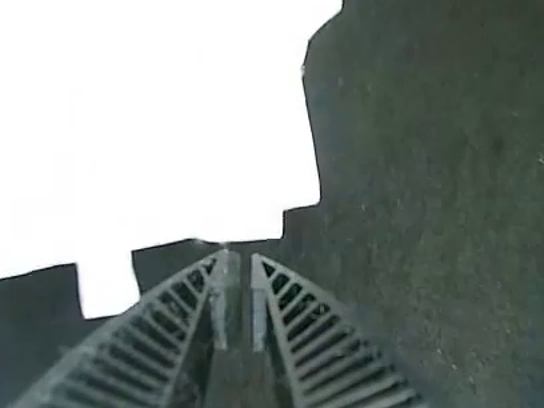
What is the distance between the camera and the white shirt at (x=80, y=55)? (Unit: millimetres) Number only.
154
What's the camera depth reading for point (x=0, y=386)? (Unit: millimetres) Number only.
184
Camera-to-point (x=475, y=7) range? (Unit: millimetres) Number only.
163
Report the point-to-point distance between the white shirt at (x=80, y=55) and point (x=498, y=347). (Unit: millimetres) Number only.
142
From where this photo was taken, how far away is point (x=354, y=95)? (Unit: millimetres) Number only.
167
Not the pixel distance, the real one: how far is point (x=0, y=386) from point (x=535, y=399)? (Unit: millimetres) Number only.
157
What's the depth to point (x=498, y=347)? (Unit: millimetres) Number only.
179
